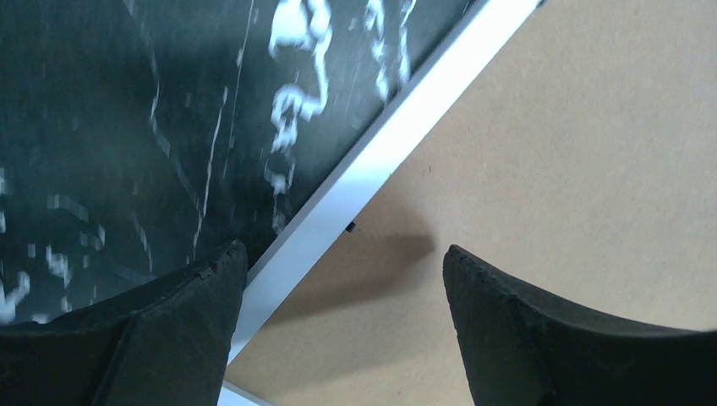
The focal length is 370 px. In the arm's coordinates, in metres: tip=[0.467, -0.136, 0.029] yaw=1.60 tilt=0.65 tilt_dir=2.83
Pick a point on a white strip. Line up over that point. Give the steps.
White strip: at (491, 21)
Spot straight below the gripper: (343, 246)
Error right in the picture ≈ 0.057 m
Error up in the picture ≈ 0.088 m
Picture right, in the arm's axes = (cos(yaw), sin(yaw)) = (cos(1.60), sin(1.60)) = (-0.029, 1.000)
Picture up, in the arm's axes = (-sin(yaw), cos(yaw)) = (-1.000, -0.029)
Move = error right × picture right + error up × picture up = 0.057 × (-0.029, 1.000) + 0.088 × (-1.000, -0.029) = (-0.090, 0.054) m
New position = tip + move = (0.467, -0.136) + (-0.090, 0.054) = (0.377, -0.082) m
Distance to move = √((-0.090)² + 0.054²) = 0.105 m
Already lined up (within 0.02 m)? 0.105 ≥ 0.02, so no
